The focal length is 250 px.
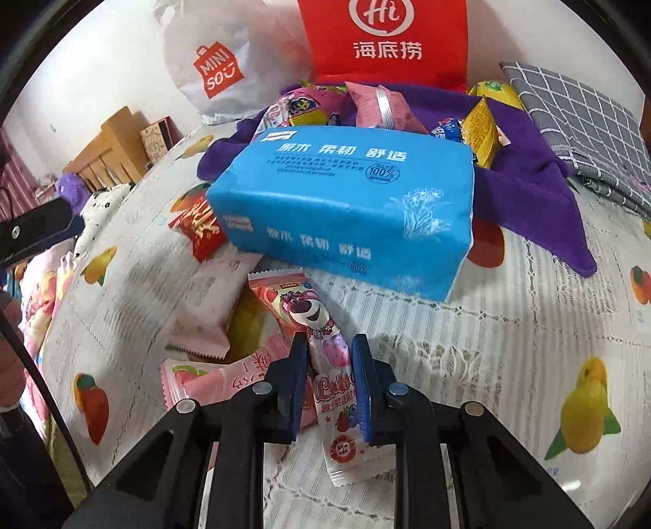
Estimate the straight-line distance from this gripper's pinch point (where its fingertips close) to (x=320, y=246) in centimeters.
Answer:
5.4

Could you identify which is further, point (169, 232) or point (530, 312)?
point (169, 232)

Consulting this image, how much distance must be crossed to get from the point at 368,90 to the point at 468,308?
0.204 metres

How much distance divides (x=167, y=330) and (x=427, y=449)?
0.176 m

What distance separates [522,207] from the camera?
0.444 feet

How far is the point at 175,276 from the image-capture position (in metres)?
0.181

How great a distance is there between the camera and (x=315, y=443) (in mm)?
104

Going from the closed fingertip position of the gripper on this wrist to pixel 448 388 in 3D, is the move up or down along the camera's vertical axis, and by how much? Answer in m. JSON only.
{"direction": "down", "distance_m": 0.020}

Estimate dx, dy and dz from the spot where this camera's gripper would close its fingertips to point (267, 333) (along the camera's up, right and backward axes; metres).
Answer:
(0.003, -0.038, -0.013)

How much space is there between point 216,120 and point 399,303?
0.465 meters

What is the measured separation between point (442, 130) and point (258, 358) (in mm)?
219

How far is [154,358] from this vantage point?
140 mm

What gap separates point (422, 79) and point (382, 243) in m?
0.309

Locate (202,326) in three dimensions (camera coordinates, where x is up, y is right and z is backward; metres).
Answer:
(-0.029, -0.076, -0.133)

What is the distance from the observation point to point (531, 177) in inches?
6.66

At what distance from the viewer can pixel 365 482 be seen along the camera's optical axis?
0.290 feet

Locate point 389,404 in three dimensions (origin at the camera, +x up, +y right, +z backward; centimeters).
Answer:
(-4.2, 1.9, -7.2)

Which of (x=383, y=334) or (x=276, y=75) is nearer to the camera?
(x=383, y=334)

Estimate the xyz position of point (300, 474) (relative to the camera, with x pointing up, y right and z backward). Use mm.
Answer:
(-97, -15, -94)

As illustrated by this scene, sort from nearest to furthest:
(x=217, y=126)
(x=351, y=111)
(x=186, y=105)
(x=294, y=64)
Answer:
(x=351, y=111) < (x=294, y=64) < (x=217, y=126) < (x=186, y=105)

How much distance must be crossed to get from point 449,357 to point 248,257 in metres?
0.141

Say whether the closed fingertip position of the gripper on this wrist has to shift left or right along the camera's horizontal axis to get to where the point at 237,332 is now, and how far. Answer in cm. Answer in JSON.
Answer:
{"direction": "left", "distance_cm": 5.9}

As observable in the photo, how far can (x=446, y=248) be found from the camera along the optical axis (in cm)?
9.8

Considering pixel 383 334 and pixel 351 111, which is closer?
pixel 383 334

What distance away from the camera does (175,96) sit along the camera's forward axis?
1.582 feet

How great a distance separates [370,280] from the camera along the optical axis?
0.472 ft

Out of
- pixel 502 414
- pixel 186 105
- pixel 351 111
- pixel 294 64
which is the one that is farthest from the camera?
pixel 186 105
